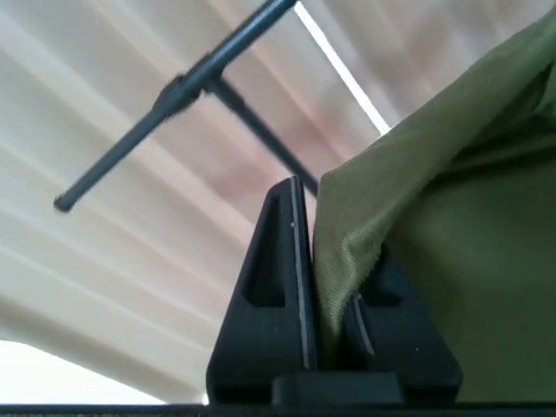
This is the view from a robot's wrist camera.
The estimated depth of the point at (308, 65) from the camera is 25.7 in.
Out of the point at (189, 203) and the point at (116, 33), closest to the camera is the point at (116, 33).
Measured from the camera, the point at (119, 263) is 39.1 in away.
